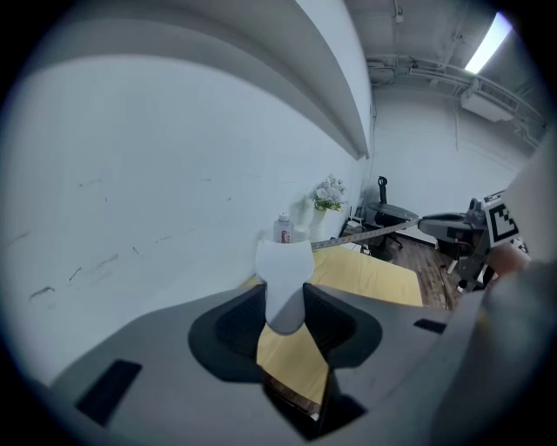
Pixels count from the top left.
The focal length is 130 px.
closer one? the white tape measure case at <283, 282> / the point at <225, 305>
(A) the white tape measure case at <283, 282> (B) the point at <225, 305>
B
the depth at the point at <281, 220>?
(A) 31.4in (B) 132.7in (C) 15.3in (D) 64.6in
C
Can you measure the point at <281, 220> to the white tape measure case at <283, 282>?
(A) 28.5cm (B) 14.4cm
A
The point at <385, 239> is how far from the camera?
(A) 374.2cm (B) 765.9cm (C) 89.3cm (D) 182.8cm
D
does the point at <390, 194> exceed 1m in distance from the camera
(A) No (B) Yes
B
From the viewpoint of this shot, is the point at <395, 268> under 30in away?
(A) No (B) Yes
B
